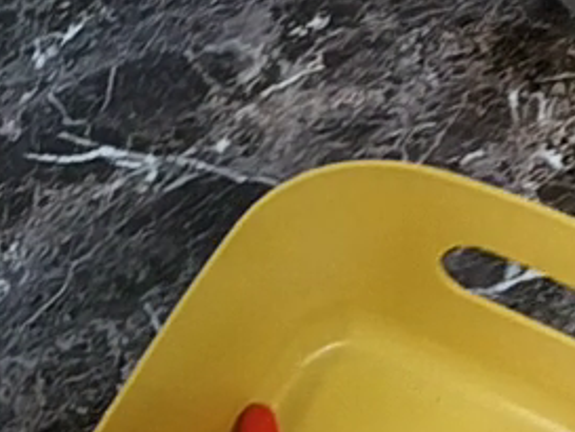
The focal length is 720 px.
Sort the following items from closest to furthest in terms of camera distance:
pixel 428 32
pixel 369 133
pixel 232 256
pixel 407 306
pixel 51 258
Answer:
pixel 232 256 < pixel 407 306 < pixel 51 258 < pixel 369 133 < pixel 428 32

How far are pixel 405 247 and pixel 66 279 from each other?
0.582 feet

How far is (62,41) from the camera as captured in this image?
0.444m

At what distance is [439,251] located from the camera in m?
0.270

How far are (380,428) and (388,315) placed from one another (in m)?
0.051

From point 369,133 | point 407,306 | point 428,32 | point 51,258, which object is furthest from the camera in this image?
point 428,32

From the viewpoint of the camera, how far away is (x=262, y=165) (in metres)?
0.388

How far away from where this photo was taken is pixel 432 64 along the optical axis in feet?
1.382

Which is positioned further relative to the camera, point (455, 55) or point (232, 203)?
point (455, 55)

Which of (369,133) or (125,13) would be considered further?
(125,13)

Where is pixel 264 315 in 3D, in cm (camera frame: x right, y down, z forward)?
(-0.9, 3.8, 27.8)

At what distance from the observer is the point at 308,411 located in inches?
12.40

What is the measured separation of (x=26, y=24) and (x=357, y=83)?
22.5 centimetres

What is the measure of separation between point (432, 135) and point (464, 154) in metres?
0.021

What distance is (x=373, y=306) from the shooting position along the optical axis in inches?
12.54

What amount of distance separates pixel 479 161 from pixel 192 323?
21.7cm

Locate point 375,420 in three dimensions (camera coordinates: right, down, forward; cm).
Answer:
(4.0, 9.0, 31.2)

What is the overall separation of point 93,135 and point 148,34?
8.3 cm

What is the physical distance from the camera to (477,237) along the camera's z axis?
254 millimetres

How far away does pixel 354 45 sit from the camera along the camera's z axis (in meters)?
0.431

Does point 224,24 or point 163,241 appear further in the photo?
point 224,24

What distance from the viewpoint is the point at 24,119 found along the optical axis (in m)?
0.412

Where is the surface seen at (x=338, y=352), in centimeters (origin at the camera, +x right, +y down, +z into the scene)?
(2.4, 6.2, 32.7)
